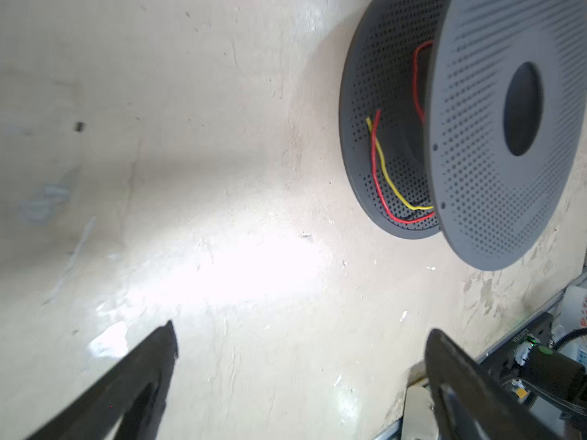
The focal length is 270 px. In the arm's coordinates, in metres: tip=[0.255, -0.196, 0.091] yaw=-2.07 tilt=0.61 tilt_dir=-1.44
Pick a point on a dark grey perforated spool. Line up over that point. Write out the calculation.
Dark grey perforated spool: pixel (516, 17)
Spot straight below the gripper: (232, 267)
Error right in the picture ≈ 0.141 m
Error up in the picture ≈ 0.132 m
Picture right, in the arm's axes = (cos(yaw), sin(yaw)) = (cos(-2.07), sin(-2.07)) = (-0.479, -0.878)
Picture up, in the arm's axes = (-sin(yaw), cos(yaw)) = (0.878, -0.479)
Move = error right × picture right + error up × picture up = 0.141 × (-0.479, -0.878) + 0.132 × (0.878, -0.479) = (0.048, -0.187) m
New position = tip + move = (0.255, -0.196) + (0.048, -0.187) = (0.303, -0.383) m
Distance to move = √(0.048² + (-0.187)²) = 0.193 m
Lined up already (within 0.02 m)? 0.193 ≥ 0.02, so no
